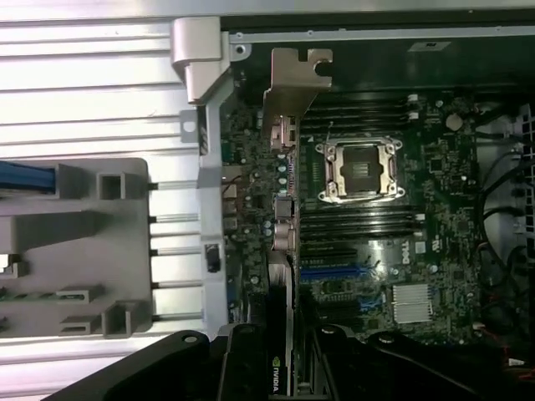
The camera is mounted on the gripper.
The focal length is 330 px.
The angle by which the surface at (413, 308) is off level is 2 degrees.
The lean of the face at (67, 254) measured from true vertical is 87 degrees.
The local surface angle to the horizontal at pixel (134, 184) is 88 degrees.
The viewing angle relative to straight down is 1 degree.
